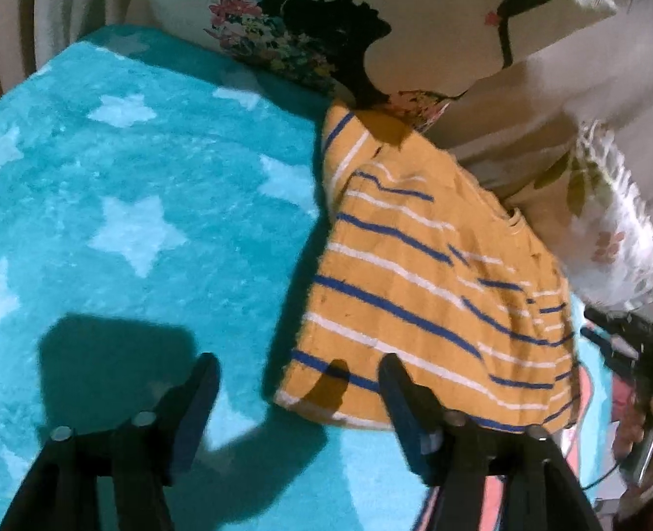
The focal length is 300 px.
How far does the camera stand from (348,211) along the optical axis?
178 millimetres

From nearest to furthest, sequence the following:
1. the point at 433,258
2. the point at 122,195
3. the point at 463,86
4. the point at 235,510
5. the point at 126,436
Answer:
the point at 126,436 → the point at 235,510 → the point at 122,195 → the point at 433,258 → the point at 463,86

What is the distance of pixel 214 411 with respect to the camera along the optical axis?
0.13 meters

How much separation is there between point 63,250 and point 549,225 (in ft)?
1.71

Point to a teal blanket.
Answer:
[133,224]

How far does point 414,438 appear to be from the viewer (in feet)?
0.24

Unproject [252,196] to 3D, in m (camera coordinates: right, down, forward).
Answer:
(-0.047, -0.045, 0.188)

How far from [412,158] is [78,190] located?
0.28m

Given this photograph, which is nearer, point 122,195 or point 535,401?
point 122,195

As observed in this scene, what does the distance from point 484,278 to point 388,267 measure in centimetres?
12.5

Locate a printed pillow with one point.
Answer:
(402, 13)

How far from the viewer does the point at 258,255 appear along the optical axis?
6.92 inches

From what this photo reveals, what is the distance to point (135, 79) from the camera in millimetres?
181

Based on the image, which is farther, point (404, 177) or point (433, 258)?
point (404, 177)

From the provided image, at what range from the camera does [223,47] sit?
0.699ft

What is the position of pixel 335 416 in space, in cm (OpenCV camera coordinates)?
(0.5, 7.3, 13.4)

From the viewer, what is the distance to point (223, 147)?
193 millimetres

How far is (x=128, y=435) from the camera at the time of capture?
57 mm

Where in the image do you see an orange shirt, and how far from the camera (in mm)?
(427, 264), 185 mm

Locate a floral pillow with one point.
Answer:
(613, 224)

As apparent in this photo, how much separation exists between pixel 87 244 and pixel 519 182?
0.46 metres
